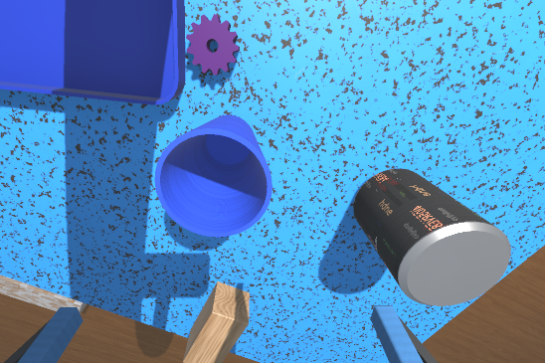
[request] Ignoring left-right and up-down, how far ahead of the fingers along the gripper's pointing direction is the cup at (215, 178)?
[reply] 15.4 cm
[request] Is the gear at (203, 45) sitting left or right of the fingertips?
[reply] left
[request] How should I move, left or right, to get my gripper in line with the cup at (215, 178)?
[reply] left
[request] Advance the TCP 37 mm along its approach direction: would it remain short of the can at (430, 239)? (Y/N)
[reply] Y
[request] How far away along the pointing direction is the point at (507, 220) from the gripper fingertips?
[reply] 18.9 cm
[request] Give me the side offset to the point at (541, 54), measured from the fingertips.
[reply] 24.3 cm right
